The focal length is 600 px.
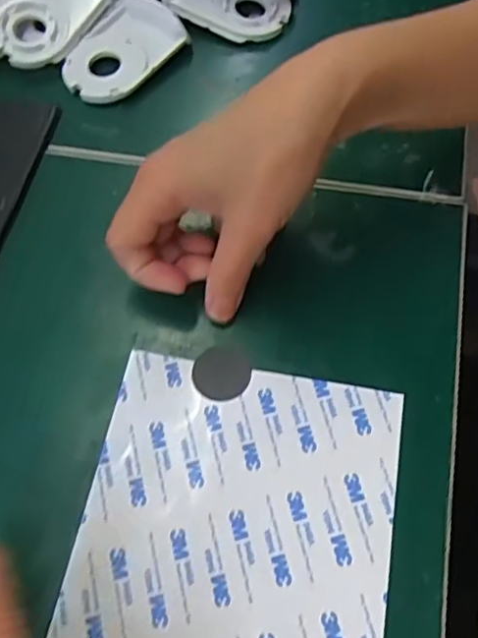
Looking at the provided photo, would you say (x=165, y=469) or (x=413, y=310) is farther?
(x=413, y=310)

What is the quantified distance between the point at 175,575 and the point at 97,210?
203 mm

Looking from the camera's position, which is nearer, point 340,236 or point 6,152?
point 340,236

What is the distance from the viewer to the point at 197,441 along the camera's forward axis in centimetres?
28.3

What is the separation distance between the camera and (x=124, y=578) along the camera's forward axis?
258 mm

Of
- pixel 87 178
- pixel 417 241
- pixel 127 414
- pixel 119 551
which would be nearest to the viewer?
pixel 119 551

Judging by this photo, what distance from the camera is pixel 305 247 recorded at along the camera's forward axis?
0.329 metres

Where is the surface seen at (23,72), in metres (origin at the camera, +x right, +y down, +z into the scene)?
(-0.142, -0.162, 0.399)

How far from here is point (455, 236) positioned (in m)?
0.329

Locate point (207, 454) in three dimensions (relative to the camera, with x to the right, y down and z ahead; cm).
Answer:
(-1.5, 6.4, 28.0)

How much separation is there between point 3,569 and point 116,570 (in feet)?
0.234

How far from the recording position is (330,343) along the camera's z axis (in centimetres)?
30.3

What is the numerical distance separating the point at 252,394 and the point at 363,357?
59mm

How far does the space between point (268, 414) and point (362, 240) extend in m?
0.113

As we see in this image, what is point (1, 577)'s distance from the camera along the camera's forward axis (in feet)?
0.642

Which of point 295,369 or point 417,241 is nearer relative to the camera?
point 295,369

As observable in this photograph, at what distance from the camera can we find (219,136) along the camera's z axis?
25.6 cm

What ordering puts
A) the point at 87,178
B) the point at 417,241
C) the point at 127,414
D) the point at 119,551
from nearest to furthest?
the point at 119,551 < the point at 127,414 < the point at 417,241 < the point at 87,178

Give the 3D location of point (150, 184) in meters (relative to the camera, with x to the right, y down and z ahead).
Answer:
(-0.040, -0.062, 0.276)

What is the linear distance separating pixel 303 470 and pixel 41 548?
130 mm

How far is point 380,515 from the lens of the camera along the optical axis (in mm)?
263

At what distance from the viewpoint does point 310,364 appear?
0.972ft

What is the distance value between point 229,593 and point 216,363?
4.19 inches
